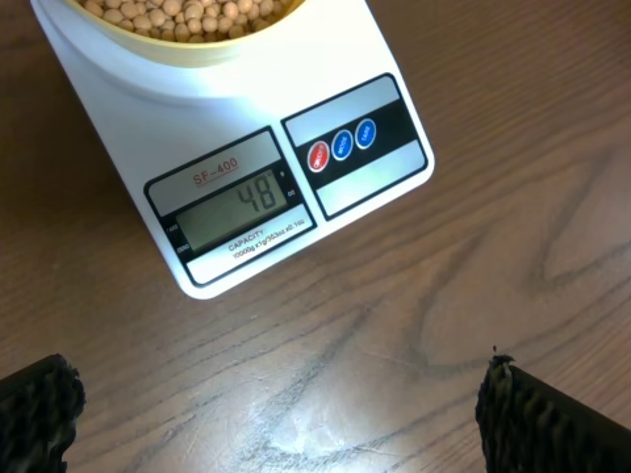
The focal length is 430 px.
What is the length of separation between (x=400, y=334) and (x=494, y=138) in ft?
0.438

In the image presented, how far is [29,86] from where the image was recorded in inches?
7.73

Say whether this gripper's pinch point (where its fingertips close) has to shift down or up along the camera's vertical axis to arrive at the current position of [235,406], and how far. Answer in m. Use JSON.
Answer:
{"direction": "down", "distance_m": 0.053}

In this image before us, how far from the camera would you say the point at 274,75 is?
0.678 feet

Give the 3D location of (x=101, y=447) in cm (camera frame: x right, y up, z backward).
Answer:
(-10.2, -10.1, -19.5)

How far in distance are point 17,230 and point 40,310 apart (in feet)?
0.129

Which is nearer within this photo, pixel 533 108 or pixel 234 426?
pixel 234 426

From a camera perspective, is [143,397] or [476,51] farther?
[476,51]

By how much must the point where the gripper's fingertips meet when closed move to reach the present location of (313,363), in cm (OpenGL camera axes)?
(0.6, -3.4, -13.3)

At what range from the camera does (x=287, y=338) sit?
22.5 cm

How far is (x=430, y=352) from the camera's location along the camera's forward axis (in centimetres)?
24.7

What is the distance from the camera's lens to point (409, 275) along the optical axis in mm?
247

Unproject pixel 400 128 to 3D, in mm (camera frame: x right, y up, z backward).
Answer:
(44, 58, -230)

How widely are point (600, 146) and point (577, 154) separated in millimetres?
19

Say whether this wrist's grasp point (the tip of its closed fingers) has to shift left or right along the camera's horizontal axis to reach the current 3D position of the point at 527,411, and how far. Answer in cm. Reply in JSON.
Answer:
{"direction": "right", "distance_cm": 4.9}

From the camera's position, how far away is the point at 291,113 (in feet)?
0.689

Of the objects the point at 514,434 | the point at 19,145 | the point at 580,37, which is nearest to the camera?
the point at 514,434

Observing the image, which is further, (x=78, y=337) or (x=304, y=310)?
(x=304, y=310)

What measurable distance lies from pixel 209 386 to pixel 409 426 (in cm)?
11.4

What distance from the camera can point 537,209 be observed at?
0.274 meters

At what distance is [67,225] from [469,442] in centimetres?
24.8

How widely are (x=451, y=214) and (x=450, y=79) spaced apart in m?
0.082

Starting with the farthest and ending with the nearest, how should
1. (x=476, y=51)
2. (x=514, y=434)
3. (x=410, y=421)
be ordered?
(x=476, y=51) > (x=410, y=421) > (x=514, y=434)

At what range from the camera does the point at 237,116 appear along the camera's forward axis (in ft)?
0.659

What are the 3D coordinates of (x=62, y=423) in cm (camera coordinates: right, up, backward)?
(-5.5, -4.1, -8.9)

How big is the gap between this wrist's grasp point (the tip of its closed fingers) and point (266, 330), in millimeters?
129

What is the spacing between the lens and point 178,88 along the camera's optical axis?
0.606ft
